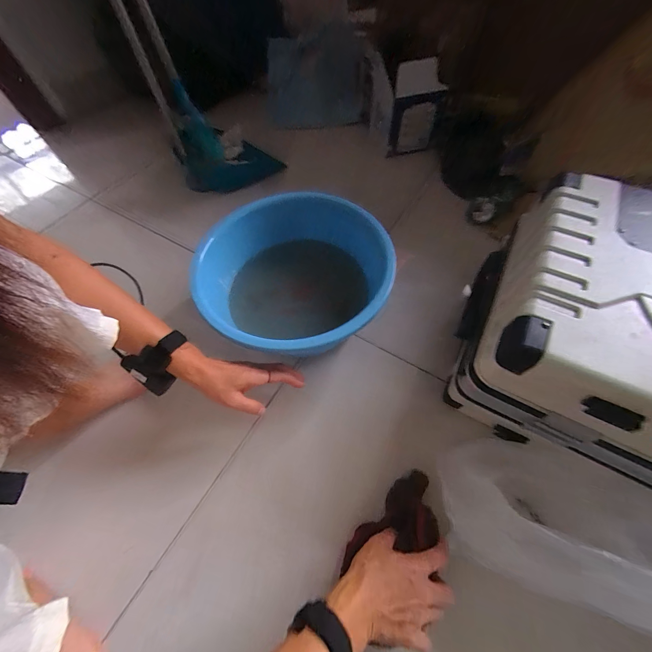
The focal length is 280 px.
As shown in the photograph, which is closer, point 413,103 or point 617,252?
point 617,252

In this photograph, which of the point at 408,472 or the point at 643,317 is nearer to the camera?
the point at 643,317

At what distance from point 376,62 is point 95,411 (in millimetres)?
995

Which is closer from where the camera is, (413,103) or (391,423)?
(391,423)

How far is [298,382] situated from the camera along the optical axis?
17.81 inches

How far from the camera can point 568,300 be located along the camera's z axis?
1.039ft

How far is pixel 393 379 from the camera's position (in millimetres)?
540

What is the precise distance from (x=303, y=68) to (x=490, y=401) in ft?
3.54

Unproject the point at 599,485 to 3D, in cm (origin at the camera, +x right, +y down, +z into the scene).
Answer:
(36.6, 21.3, 38.0)

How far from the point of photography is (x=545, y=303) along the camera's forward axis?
318 mm

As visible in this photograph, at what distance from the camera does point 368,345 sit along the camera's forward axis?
0.57 meters

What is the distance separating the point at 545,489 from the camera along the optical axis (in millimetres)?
403

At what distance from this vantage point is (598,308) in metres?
0.31

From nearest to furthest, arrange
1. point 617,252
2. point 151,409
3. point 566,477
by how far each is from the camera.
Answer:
1. point 617,252
2. point 566,477
3. point 151,409

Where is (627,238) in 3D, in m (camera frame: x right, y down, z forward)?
(0.373, -0.109, 0.352)

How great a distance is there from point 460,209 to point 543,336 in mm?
592

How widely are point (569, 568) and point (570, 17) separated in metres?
0.66

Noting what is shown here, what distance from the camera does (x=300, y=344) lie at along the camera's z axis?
416 mm

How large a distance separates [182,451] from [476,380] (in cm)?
50.4

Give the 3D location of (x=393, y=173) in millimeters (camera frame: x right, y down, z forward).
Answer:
(230, -517, 966)

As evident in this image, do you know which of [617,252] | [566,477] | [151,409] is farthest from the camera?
[151,409]

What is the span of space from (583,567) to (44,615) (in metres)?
0.46

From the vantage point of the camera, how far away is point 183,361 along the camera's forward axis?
1.265 feet
